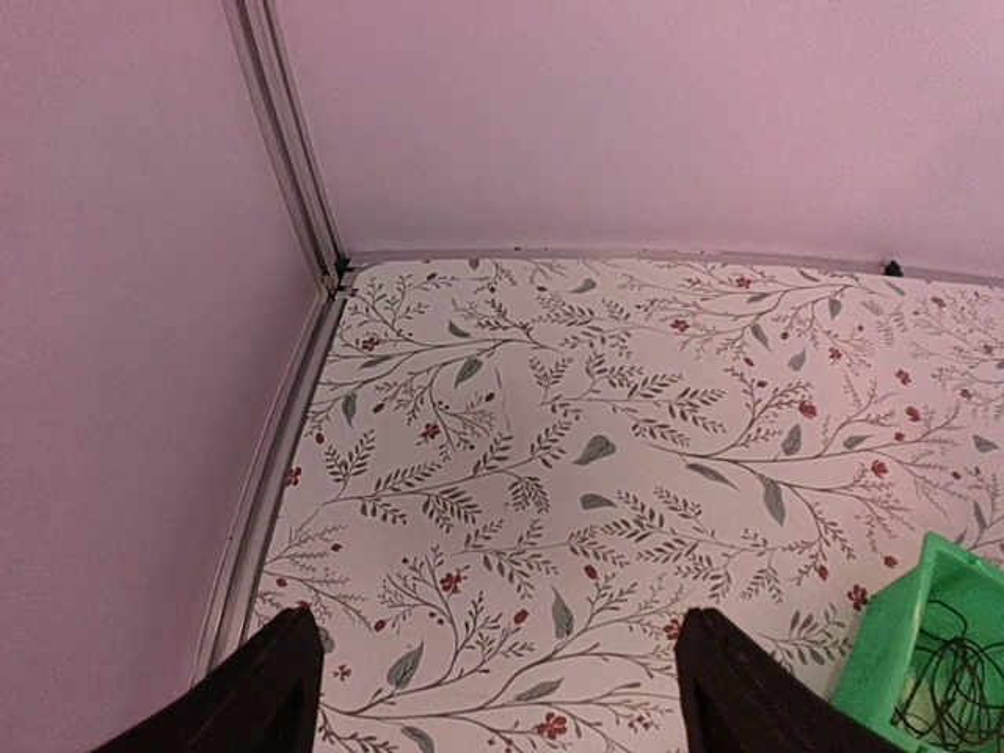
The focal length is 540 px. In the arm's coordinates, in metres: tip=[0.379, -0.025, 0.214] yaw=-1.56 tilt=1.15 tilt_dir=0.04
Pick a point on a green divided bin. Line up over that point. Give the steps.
Green divided bin: pixel (907, 618)
Going straight down, the gripper lands at: (520, 709)
Offset right in the picture ≈ 0.196 m
Offset up in the picture ≈ 0.008 m
Picture right, in the arm's axes = (cos(yaw), sin(yaw)) = (cos(-1.56), sin(-1.56)) = (0.011, -1.000)
Picture up, in the arm's axes = (-sin(yaw), cos(yaw)) = (1.000, 0.011)
Move = offset right × picture right + offset up × picture up = 0.196 × (0.011, -1.000) + 0.008 × (1.000, 0.011) = (0.010, -0.196) m
Goal = tip + move = (0.379, -0.025) + (0.010, -0.196) = (0.389, -0.221) m
Distance to move = √(0.010² + (-0.196)²) = 0.196 m
Lined up already (within 0.02 m)? 0.196 ≥ 0.02, so no
